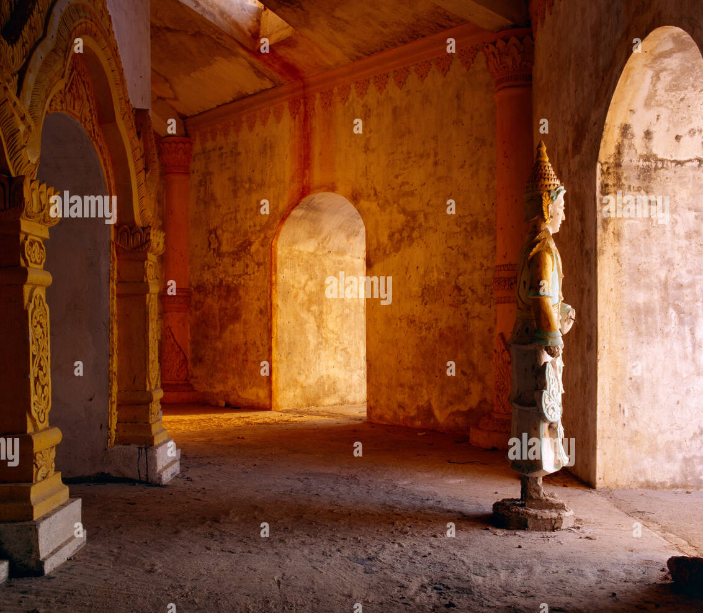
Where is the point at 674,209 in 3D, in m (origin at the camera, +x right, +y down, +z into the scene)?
(2.74, -0.82, 5.76)

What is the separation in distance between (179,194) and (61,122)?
24.2 feet

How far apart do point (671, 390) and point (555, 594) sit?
2937mm

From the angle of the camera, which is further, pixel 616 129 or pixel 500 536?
pixel 616 129

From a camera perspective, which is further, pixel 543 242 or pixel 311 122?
pixel 311 122

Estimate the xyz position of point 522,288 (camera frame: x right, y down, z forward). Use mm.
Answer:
(1176, -123, 4678)

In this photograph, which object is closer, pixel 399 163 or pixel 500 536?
pixel 500 536

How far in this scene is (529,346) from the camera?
463cm

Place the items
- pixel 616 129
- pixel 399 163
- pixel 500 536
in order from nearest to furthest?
1. pixel 500 536
2. pixel 616 129
3. pixel 399 163

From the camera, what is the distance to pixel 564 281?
21.5 ft

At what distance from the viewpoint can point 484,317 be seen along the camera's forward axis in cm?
829

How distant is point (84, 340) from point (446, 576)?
380 cm

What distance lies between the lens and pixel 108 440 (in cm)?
608

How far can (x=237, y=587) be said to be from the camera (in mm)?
3564

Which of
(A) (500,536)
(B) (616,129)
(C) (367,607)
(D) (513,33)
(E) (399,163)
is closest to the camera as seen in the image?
(C) (367,607)

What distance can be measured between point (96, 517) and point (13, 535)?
127 cm

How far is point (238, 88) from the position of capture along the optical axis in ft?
37.3

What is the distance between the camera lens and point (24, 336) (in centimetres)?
390

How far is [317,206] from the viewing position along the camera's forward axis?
1095cm

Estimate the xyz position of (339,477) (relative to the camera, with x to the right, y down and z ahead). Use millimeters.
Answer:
(-109, 1581, 6302)

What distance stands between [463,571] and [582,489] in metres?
2.43

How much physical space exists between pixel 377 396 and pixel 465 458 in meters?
2.57

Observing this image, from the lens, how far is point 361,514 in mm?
5015
